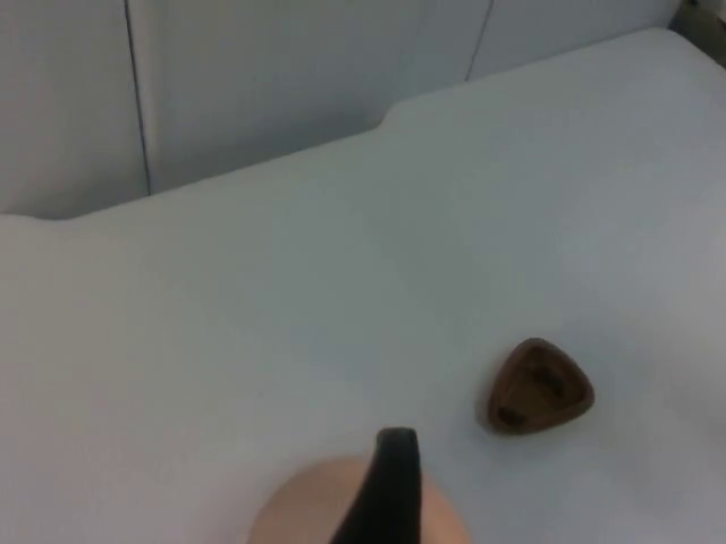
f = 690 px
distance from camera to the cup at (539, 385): 58.8 cm
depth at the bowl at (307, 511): 47.1 cm
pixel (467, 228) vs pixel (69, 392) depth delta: 17.2 cm
